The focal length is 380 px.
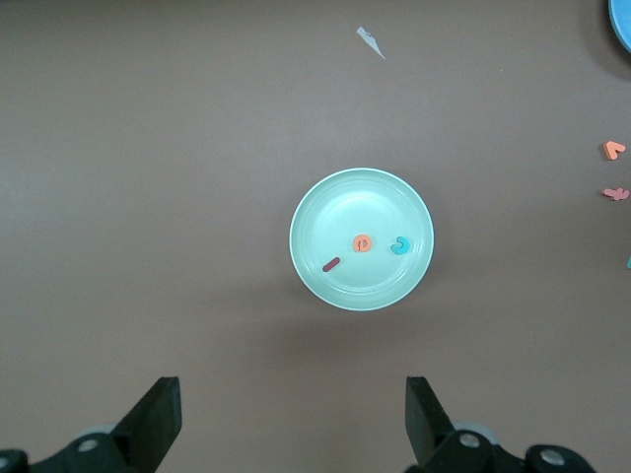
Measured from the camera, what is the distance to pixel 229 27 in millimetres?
526

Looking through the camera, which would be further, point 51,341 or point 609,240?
point 51,341

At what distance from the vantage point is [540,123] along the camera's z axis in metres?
0.525

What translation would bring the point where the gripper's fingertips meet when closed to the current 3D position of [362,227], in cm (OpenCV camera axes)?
(7.2, -8.2, 37.6)

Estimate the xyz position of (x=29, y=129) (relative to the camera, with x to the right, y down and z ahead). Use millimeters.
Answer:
(-420, -162, 550)

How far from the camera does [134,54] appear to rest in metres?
0.534

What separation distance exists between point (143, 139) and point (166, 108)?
55 millimetres

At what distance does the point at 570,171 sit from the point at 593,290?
0.174 m

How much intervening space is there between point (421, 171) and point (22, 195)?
58.5 centimetres

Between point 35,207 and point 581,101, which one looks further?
point 35,207

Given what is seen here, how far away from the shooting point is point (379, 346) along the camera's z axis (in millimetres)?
564

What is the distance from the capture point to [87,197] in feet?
1.827

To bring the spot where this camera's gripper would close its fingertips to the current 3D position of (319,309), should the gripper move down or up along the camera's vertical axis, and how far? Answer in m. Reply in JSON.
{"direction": "down", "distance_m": 0.039}

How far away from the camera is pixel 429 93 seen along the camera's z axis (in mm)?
526

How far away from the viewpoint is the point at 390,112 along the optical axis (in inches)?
20.87

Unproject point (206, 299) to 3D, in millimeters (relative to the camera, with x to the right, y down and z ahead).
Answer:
(-166, 86, 566)

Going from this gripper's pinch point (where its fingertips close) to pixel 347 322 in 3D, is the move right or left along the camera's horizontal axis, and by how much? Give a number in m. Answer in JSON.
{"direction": "right", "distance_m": 0.053}

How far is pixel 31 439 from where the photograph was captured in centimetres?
59.7

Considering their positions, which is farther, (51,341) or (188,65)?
(51,341)

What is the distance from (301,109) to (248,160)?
10.2 centimetres

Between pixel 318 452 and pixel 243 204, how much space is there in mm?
394

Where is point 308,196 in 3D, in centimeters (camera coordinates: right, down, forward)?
(-1.4, -6.0, 51.9)

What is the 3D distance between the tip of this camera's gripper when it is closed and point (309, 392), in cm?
44.2

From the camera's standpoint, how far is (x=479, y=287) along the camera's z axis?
0.550 metres

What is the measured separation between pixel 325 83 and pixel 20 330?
591 millimetres
